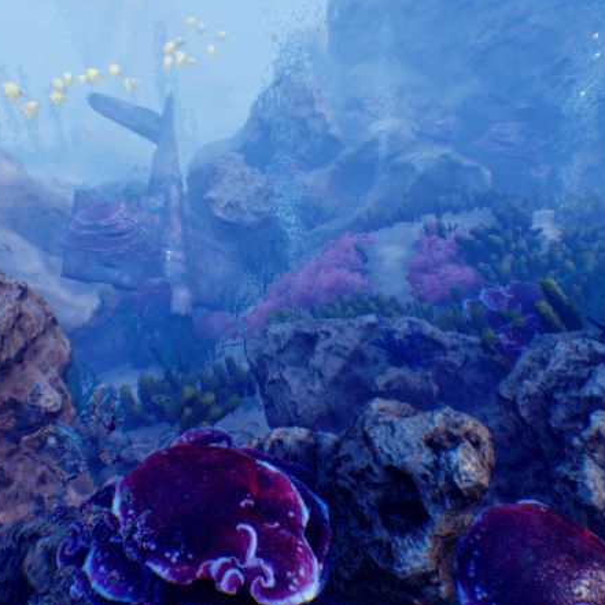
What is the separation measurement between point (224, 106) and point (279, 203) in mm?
35139

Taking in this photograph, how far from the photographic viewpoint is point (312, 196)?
44.4 feet

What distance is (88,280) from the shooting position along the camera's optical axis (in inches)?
382

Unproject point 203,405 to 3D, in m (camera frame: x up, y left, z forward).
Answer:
(-1.23, 1.24, 5.50)

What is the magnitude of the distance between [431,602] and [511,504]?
2.54ft

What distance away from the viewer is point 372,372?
5.13m

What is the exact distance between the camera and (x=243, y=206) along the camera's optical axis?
11023mm

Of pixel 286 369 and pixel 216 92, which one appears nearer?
pixel 286 369

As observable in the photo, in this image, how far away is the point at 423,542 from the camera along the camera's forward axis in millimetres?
2353

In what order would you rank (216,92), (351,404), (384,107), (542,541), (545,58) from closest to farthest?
(542,541)
(351,404)
(545,58)
(384,107)
(216,92)

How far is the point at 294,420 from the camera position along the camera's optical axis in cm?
516

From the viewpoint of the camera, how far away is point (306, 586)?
6.86 ft

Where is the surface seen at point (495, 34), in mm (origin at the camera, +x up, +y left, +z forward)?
(8342, -5963, 13221)

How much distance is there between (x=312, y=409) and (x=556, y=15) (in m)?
13.9

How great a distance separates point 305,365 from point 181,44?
19.5 m

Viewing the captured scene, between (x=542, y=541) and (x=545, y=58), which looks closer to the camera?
(x=542, y=541)

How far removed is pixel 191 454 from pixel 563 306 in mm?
4212

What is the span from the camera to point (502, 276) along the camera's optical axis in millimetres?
7825

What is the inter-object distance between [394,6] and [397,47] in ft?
4.57

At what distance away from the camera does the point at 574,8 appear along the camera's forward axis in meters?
12.1

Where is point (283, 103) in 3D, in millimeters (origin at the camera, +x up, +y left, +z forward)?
(6493, 651, 13569)

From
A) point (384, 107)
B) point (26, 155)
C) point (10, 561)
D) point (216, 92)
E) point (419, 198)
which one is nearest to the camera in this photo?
point (10, 561)

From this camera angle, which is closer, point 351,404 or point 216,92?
point 351,404
